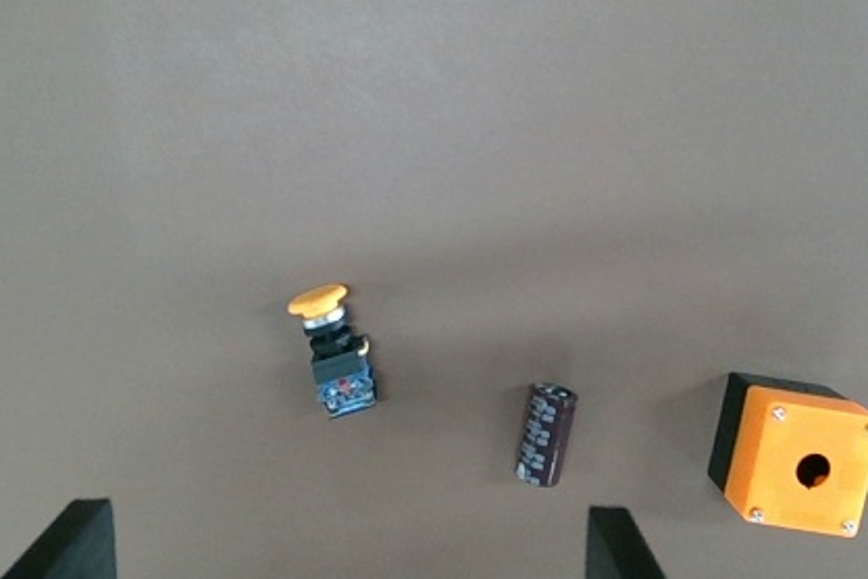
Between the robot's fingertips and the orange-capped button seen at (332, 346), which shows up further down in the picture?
The robot's fingertips.
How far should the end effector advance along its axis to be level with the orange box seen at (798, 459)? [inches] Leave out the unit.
12.0
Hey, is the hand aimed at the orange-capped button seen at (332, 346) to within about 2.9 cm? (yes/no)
No.
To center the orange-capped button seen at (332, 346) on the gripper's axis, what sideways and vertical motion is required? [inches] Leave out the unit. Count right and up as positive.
-1.4, -2.1
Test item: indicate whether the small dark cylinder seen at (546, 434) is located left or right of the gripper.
right
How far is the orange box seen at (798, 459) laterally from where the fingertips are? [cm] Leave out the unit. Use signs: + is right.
24.7
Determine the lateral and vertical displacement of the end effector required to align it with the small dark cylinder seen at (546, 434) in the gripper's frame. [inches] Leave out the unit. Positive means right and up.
4.0, -4.4
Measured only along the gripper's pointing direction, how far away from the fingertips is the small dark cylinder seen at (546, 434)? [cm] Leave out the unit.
34.3
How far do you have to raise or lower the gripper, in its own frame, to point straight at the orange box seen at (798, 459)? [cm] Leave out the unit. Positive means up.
-11.4
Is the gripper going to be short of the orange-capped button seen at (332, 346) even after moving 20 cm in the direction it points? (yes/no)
Yes.
